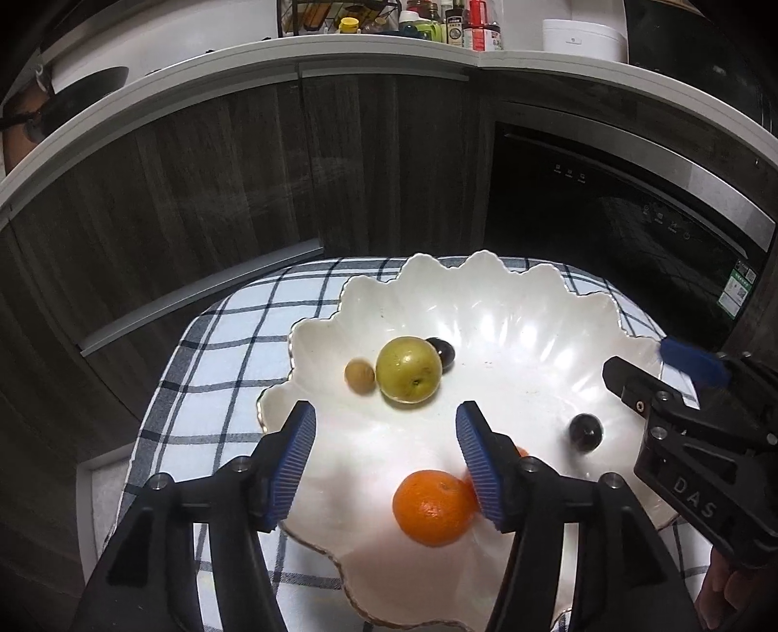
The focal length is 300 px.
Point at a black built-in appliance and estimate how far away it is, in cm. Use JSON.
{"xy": [607, 233], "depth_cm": 40.5}
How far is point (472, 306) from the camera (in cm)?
26.3
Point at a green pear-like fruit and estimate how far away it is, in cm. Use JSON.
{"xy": [410, 369], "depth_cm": 19.9}
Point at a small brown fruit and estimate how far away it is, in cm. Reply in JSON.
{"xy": [360, 374], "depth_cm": 21.9}
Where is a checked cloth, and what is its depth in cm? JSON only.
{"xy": [228, 350], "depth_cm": 27.3}
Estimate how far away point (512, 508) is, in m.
0.062
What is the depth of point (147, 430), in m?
0.195
